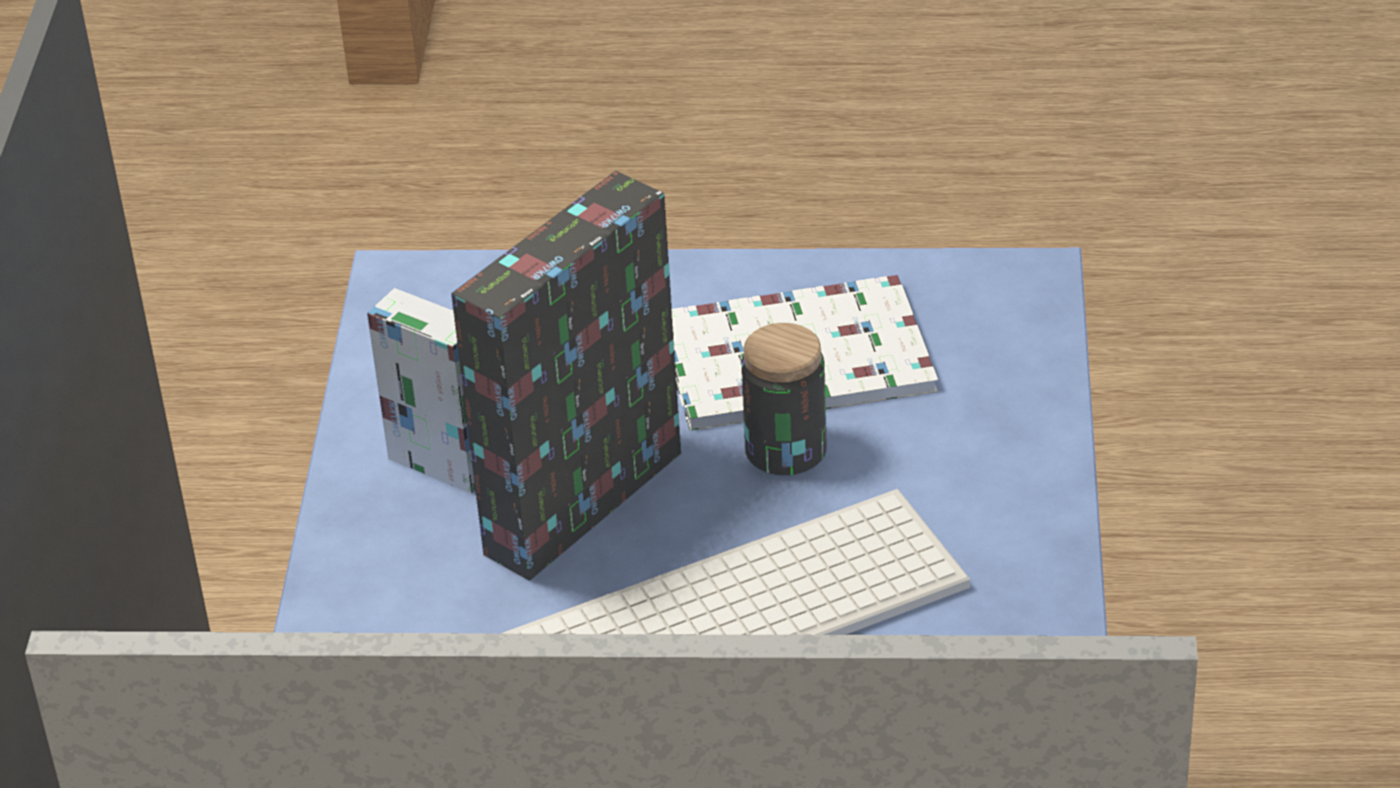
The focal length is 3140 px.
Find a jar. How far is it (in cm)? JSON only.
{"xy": [784, 399], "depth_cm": 274.3}
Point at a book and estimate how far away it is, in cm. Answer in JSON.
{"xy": [847, 329], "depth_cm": 293.7}
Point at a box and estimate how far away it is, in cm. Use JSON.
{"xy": [569, 372], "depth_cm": 263.9}
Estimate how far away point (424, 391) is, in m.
2.757
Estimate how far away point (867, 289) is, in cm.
298.0
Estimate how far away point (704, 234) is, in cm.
451.5
